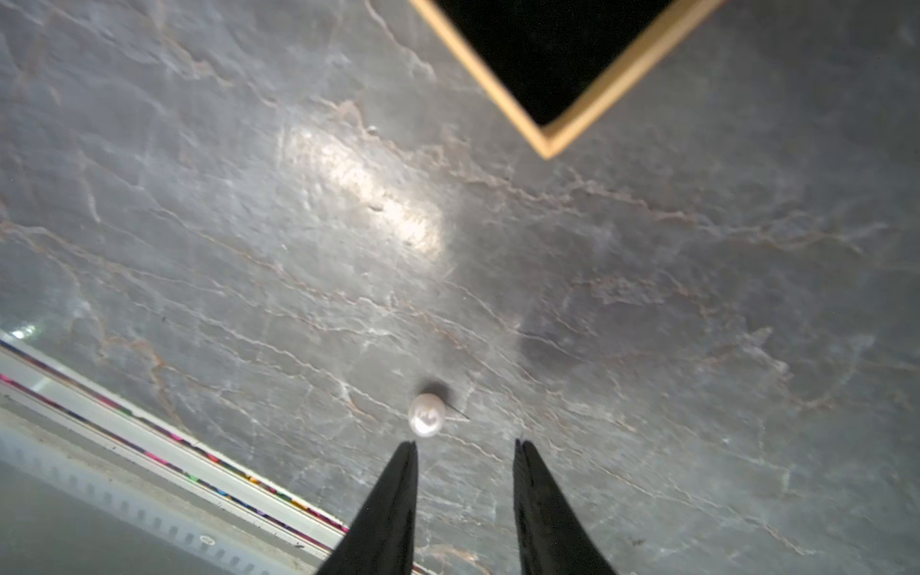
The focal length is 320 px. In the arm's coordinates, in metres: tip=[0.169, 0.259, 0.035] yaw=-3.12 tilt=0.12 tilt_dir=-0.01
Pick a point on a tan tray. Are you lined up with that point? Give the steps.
Tan tray: pixel (637, 66)
Spot straight below the gripper: (473, 395)
Error right in the image ≈ 0.023 m
Error up in the image ≈ 0.092 m
Image right, in the arm's axes = (cos(yaw), sin(yaw)) = (cos(-3.12), sin(-3.12)) = (-1.000, -0.022)
Image up, in the arm's axes = (-sin(yaw), cos(yaw)) = (0.022, -1.000)
Move = error right × image right + error up × image up = 0.023 × (-1.000, -0.022) + 0.092 × (0.022, -1.000) = (-0.021, -0.093) m
New position = tip + move = (0.169, 0.259) + (-0.021, -0.093) = (0.148, 0.166) m
Length of the move = √((-0.021)² + (-0.093)²) = 0.095 m
Lined up (within 0.02 m)? 0.095 ≥ 0.02, so no
